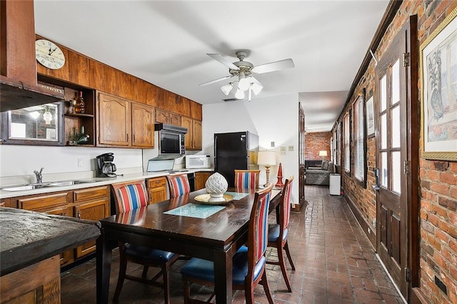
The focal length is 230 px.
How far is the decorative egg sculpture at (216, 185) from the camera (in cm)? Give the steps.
Edge pixels: (216, 172), (216, 201)
Actual span ~ 28.7 cm
Apparent span = 201 - 172 = 29 px
Depth = focal length * actual span / apparent span = 230 * 28.7 / 29 = 227.6 cm
